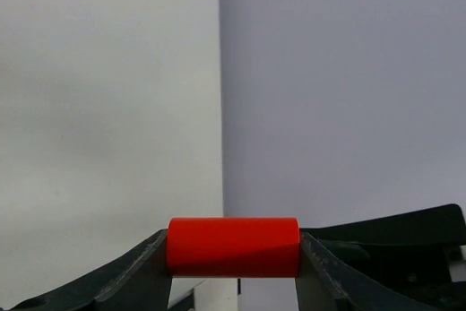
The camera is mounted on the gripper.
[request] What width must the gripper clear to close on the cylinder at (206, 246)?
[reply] ~22 mm
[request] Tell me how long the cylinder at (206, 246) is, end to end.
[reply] ~48 mm
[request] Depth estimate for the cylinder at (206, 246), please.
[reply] ~127 mm
